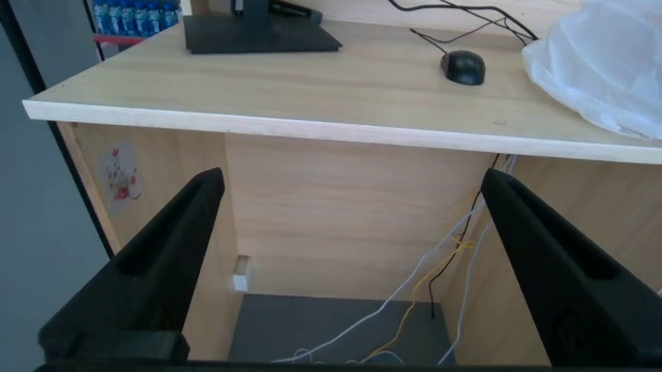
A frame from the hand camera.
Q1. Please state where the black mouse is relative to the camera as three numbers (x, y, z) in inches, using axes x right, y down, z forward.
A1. (7.0, -6.8, 17.3)

